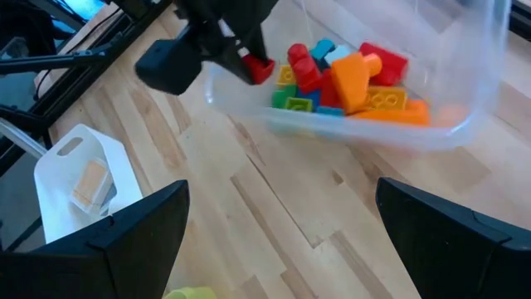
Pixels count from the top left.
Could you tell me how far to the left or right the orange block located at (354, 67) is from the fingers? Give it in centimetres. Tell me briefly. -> Something like 9.8 centimeters to the right.
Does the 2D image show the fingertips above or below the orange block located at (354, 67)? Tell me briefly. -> In the 2D image, the fingertips are below the orange block located at (354, 67).
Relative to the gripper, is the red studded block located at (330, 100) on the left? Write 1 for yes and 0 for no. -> 0
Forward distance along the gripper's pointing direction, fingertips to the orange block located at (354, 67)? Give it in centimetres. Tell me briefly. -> About 24.2 centimeters along the axis.
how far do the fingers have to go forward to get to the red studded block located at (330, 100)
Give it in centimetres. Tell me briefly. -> Close to 25.2 centimeters.
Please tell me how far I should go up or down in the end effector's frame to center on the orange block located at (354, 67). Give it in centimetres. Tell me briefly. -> It's 3.4 centimeters up.
